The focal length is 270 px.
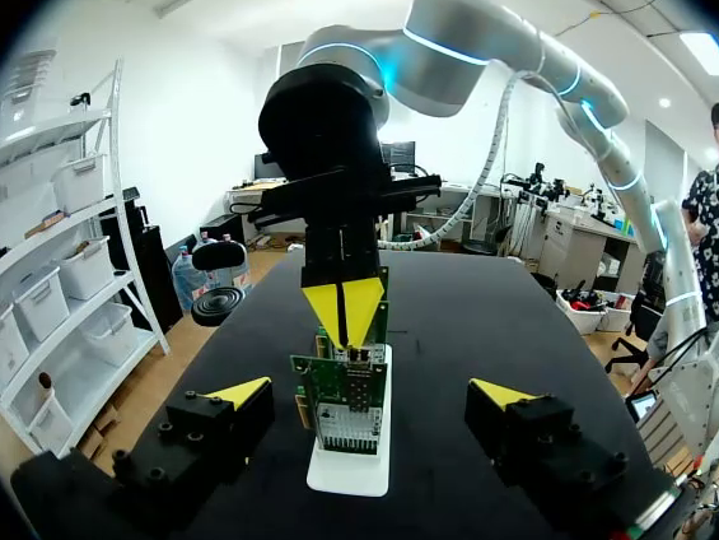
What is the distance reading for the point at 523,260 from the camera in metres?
2.526

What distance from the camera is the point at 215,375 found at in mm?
328

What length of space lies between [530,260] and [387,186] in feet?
9.767

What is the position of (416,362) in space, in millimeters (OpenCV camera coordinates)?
(82, 132, 363)

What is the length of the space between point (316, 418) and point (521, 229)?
114.18 inches

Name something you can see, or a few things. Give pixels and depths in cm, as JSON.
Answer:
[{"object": "holder", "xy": [350, 465], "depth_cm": 21.8}]

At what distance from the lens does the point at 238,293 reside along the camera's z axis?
1.298m

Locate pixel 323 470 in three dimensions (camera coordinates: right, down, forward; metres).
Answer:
(-0.038, 0.199, 0.211)

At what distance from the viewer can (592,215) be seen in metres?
2.054

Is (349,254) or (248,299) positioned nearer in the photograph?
(349,254)

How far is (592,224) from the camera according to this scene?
1.501 metres

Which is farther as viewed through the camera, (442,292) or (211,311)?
(211,311)

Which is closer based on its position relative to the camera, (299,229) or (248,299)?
(248,299)

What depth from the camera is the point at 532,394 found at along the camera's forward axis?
28.3 cm

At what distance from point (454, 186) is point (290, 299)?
2337 mm

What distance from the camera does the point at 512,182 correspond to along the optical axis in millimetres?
2136

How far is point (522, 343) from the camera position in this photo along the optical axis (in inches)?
15.06

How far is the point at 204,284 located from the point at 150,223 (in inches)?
28.34
